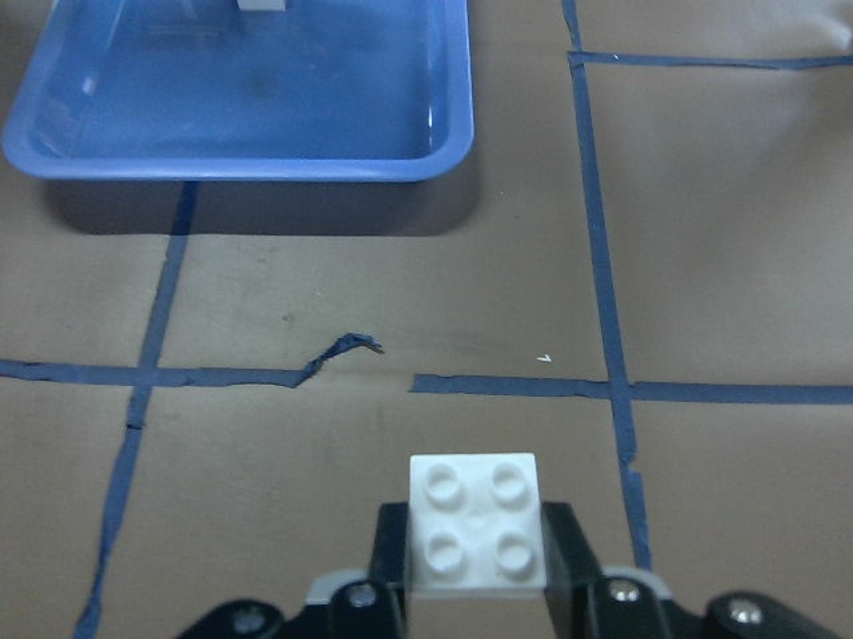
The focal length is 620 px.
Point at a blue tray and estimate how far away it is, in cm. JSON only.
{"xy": [143, 89], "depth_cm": 40.1}
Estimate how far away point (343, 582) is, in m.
0.12
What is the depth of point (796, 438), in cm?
30.1
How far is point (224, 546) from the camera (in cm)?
27.4
